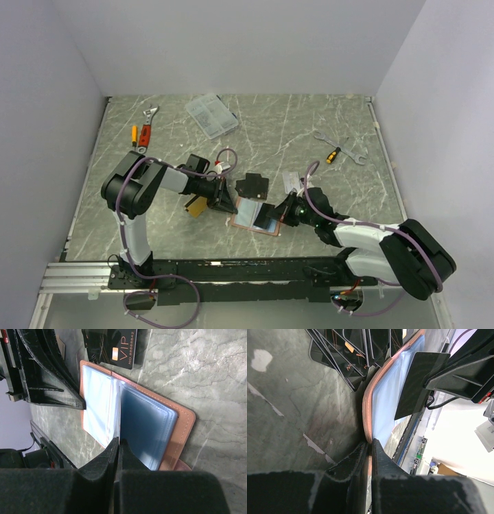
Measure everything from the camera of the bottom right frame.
Prompt: I'd like the distance from the camera to the card at <419, 379>.
Response: Approximately 7.5 inches.

Prompt: I'd like the distance from the camera to point <433, 351>.
Response: Approximately 13.3 inches.

Prompt: I'd like the distance from the camera to point <256, 429>.
Response: Approximately 2.4 inches.

Prompt: I'd like the distance from the camera to point <273, 392>.
Response: Approximately 2.4 inches.

Prompt: I'd like the distance from the camera to point <463, 429>.
Response: Approximately 56.6 inches.

Prompt: I'd like the distance from the camera to point <421, 344>.
Response: Approximately 7.3 inches.

